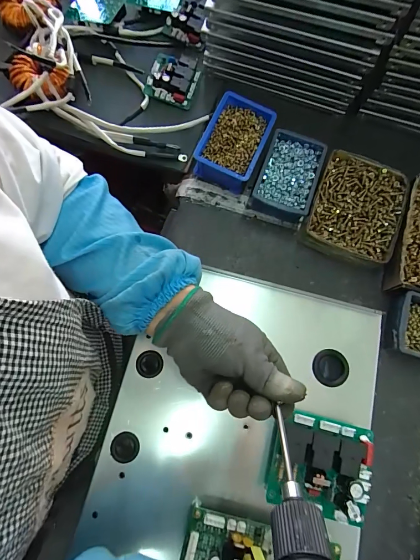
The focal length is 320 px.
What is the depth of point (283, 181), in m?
0.509
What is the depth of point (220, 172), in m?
0.504
